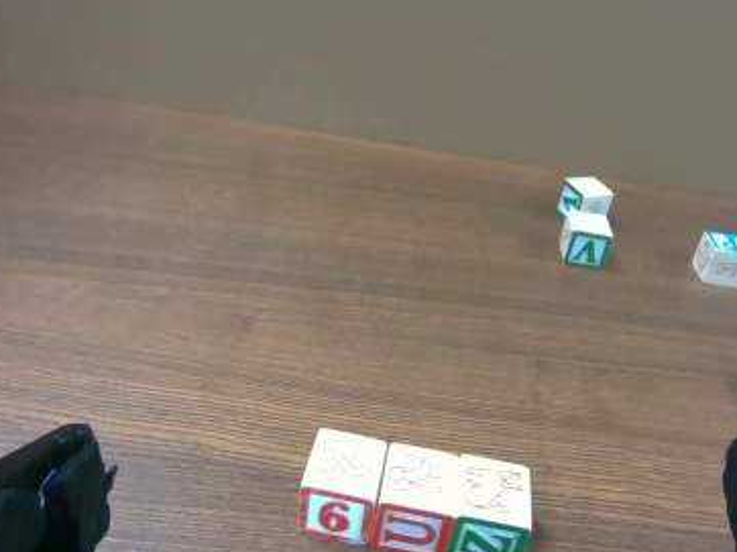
The true width of the red-lettered cube near (347, 459) is 3.0 centimeters.
The red-lettered cube near (347, 459) appears at a camera distance of 26.5 centimeters.
